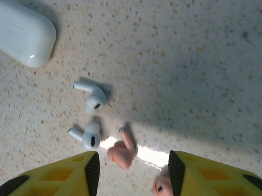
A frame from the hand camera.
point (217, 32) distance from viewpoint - 102 mm.
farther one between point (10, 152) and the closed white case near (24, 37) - Point (10, 152).
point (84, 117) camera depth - 142 mm.
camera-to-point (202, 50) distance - 106 mm.
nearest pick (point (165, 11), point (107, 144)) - Point (165, 11).
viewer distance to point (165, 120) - 120 mm.
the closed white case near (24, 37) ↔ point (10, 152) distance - 134 mm.
